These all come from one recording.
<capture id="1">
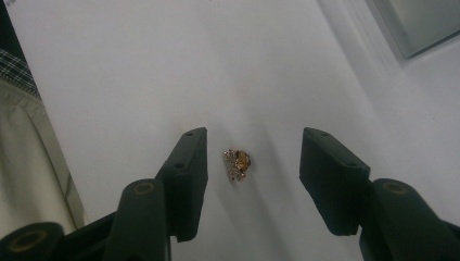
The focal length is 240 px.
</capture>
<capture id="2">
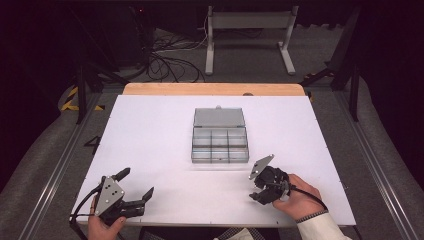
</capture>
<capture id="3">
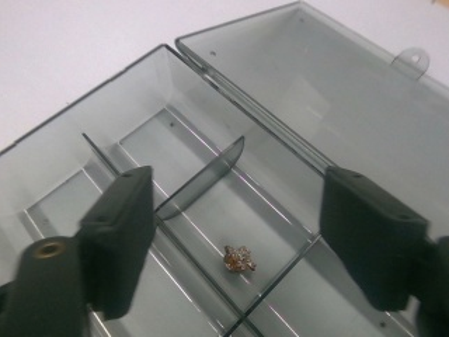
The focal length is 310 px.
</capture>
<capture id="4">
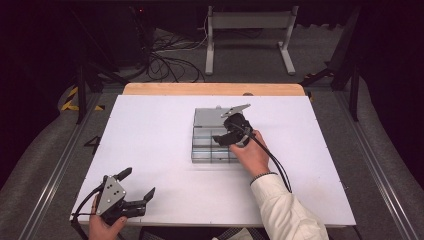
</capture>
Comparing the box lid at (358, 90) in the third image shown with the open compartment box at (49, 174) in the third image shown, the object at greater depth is the box lid.
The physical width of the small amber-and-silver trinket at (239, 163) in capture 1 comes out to thirteen millimetres.
